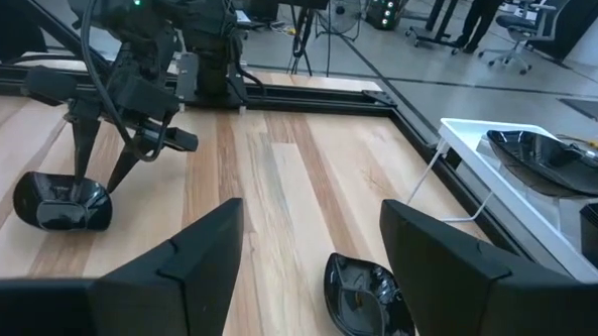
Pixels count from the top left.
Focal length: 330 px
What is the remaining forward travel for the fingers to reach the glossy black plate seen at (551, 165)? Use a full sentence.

Only counting the approach direction, the glossy black plate seen at (551, 165) is forward of the fingertip plane by 18.5 centimetres.

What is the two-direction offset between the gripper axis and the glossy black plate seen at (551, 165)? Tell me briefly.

Shift 23.9 centimetres right and 5.9 centimetres down.

